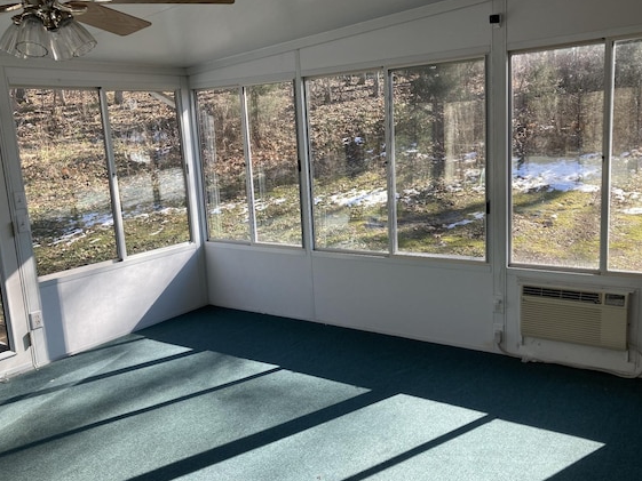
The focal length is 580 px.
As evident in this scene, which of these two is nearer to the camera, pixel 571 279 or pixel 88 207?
pixel 571 279

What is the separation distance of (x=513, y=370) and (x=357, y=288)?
1.49 meters

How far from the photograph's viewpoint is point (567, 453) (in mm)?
2818

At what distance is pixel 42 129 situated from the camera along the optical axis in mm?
4635

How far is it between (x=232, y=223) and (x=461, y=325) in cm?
256

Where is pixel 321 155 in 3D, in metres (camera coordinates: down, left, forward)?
(-0.72, 0.00, 4.96)

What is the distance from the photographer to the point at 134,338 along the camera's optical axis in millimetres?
5071

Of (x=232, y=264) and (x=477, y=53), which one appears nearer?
(x=477, y=53)

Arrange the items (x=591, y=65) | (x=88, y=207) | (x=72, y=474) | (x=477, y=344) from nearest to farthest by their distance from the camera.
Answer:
(x=72, y=474), (x=591, y=65), (x=477, y=344), (x=88, y=207)

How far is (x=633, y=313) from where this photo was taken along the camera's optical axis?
3547mm

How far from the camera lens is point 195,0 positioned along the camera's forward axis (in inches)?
81.8

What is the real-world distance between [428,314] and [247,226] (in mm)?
2079

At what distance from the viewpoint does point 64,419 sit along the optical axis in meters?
3.61

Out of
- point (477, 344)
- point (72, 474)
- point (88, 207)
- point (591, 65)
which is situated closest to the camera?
point (72, 474)

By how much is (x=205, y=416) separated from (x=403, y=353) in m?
1.53

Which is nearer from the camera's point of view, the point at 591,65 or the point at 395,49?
the point at 591,65

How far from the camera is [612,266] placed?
362cm

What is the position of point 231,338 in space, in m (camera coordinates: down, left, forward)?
(0.83, 0.75, 4.90)

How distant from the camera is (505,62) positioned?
150 inches

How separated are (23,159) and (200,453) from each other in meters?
2.78

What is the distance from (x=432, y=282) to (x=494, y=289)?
50cm

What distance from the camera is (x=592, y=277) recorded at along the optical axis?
12.1 feet

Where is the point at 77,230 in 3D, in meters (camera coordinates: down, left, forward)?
(-0.09, 2.04, 4.91)
